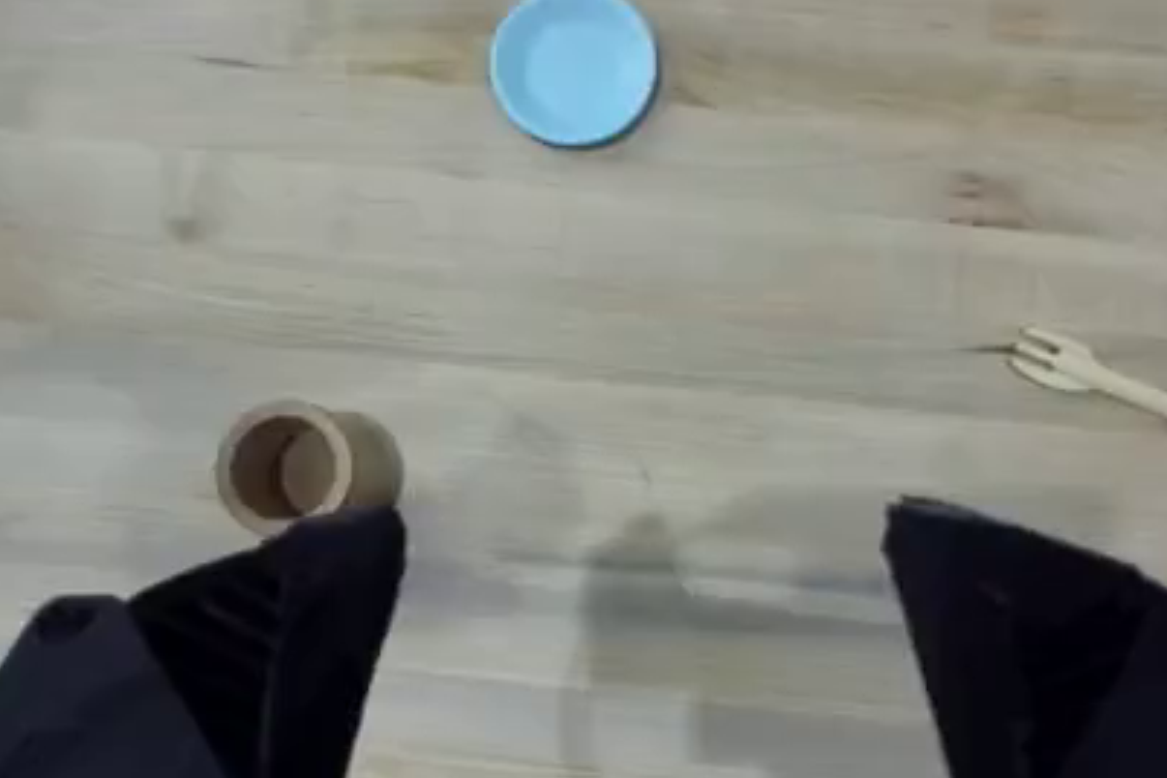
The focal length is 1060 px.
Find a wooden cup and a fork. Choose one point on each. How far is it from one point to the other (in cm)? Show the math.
Wooden cup: at (300, 468), depth ≈ 47.8 cm
Fork: at (1124, 387), depth ≈ 49.7 cm
Offset across the image ≈ 38.2 cm
Depth offset = 49.7 − 47.8 = 1.9 cm
Distance = √(offset across the image² + depth offset²) = √(38.2² + 1.9²) = 38.2 cm
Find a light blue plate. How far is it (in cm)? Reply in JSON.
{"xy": [576, 65], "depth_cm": 50.9}
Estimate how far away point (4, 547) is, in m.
0.500
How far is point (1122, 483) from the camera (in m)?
0.499
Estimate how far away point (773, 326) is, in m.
0.505
